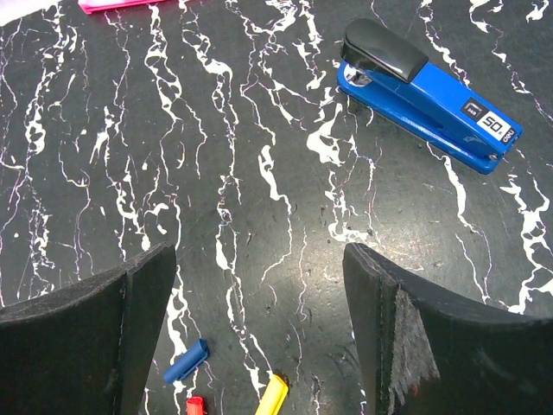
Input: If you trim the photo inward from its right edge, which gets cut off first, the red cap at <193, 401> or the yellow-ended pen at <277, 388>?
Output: the yellow-ended pen
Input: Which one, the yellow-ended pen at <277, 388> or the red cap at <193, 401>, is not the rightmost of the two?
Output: the red cap
